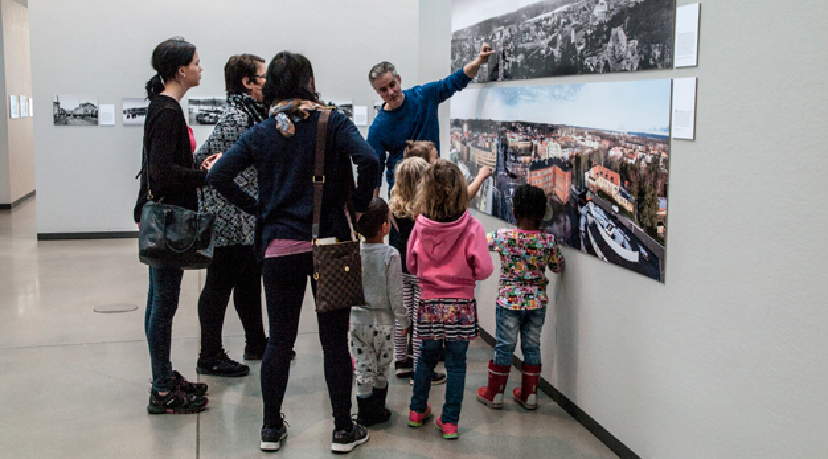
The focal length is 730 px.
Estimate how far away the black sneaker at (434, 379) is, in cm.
478.9
